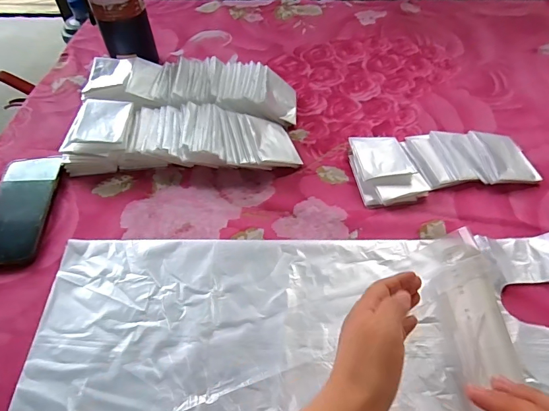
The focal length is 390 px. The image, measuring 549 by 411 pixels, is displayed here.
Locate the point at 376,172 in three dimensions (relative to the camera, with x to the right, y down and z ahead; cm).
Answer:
(12.3, -4.0, 46.9)

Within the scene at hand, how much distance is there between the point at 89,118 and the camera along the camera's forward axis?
19.52 inches

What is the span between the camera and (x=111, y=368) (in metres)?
0.35

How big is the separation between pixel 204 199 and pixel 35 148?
10.69 inches

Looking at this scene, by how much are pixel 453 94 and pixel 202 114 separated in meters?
0.38

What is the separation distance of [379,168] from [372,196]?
0.04 m

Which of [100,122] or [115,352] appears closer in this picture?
[115,352]

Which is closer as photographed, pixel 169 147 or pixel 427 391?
pixel 427 391

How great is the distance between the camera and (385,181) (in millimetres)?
470

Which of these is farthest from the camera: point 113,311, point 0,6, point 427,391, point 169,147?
point 0,6

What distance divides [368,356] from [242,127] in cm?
33.4

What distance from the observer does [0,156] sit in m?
0.53

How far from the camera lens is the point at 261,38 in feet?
2.24

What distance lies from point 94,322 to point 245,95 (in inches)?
13.09

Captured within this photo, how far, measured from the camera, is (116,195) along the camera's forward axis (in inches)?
18.86

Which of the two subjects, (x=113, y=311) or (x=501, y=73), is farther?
(x=501, y=73)

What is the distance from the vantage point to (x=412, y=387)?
0.34 meters

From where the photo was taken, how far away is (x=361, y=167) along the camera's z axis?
0.48m

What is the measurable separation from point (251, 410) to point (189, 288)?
0.433ft

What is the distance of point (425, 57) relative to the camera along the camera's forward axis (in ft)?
2.13

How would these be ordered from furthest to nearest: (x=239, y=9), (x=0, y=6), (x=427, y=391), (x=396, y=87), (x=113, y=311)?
(x=0, y=6)
(x=239, y=9)
(x=396, y=87)
(x=113, y=311)
(x=427, y=391)

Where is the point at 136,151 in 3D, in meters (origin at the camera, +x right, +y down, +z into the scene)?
(-0.176, -0.068, 0.489)

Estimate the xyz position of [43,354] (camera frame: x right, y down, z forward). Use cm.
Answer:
(-21.8, 14.1, 36.0)
